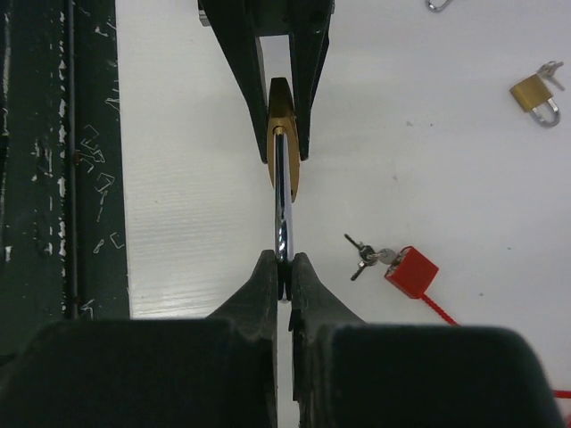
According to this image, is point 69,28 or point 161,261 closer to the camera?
point 161,261

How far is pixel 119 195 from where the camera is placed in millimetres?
297

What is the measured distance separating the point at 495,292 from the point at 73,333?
0.352m

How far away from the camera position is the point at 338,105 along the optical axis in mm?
336

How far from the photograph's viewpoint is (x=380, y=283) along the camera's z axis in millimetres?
297

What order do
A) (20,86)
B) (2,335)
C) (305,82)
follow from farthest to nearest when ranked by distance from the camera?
(20,86)
(2,335)
(305,82)

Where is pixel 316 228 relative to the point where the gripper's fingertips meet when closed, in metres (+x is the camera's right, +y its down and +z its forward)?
(0.024, -0.009, 0.151)

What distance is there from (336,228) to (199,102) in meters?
0.166

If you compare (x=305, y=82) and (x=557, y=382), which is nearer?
(x=305, y=82)

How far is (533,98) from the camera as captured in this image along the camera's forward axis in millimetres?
368

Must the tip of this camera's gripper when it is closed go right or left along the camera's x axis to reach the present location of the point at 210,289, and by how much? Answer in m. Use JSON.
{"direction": "left", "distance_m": 0.061}

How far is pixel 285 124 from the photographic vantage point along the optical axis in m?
0.177

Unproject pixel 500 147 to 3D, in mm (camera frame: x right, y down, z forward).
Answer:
(218, -72, 355)

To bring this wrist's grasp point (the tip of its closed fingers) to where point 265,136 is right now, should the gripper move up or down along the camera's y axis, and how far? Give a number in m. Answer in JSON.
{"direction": "up", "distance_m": 0.065}

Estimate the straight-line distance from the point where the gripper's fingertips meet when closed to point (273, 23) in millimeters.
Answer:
136

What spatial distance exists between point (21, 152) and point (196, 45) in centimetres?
17.6

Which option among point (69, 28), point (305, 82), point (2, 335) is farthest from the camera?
point (69, 28)

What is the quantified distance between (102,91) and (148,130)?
0.222 ft

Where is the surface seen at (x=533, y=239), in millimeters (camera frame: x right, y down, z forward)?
(237, 21, 333)

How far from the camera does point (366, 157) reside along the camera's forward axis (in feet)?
1.070

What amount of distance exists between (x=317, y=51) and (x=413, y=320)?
0.749 ft

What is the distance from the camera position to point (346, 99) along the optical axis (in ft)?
1.113

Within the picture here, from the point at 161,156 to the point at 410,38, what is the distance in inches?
11.35

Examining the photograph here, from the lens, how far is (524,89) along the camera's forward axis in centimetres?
36.8

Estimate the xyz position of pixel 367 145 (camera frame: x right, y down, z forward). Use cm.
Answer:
(7.4, -6.8, 33.0)

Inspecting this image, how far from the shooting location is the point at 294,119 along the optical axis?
7.45 inches
